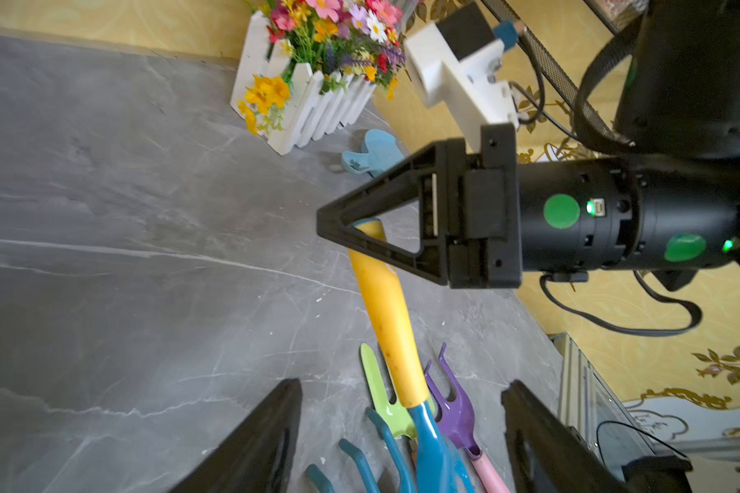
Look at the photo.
To swap the places of the white fence planter at (313, 115) and the pink handle at (481, 463), which way in the image must the white fence planter at (313, 115) move, right or left?
right

The white fence planter at (313, 115) is not as close as the pink handle at (481, 463) to which side edge of the photo, left or right?
right

If the photo is revealed on screen with an upward wipe, which of the white fence planter at (313, 115) or the pink handle at (481, 463) shows up first?
the pink handle

If the photo is trimmed a little at a time from the top, which of the pink handle at (481, 463) or the white fence planter at (313, 115) gets cut off first?
the white fence planter

